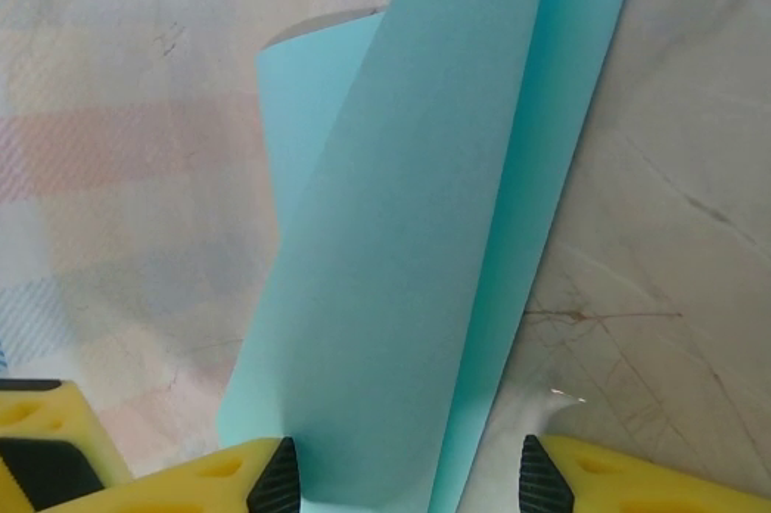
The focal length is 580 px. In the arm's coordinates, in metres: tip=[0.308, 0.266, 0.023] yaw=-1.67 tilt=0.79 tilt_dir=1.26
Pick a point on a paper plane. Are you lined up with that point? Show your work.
Paper plane: pixel (407, 261)
Where the gripper would land if lowered straight down: (410, 464)
Error right in the image ≈ 0.000 m
Error up in the image ≈ 0.034 m
Image right, in the arm's axes = (cos(yaw), sin(yaw)) = (cos(-1.67), sin(-1.67)) = (-0.099, -0.995)
Image up, in the arm's axes = (-sin(yaw), cos(yaw)) = (0.995, -0.099)
Move = error right · image right + error up · image up = 0.000 · (-0.099, -0.995) + 0.034 · (0.995, -0.099) = (0.034, -0.003) m
New position = tip + move = (0.308, 0.266) + (0.034, -0.003) = (0.342, 0.263) m
Length of the move = √(0.034² + (-0.003)²) = 0.034 m
Lined up (within 0.02 m)? 0.034 ≥ 0.02, so no
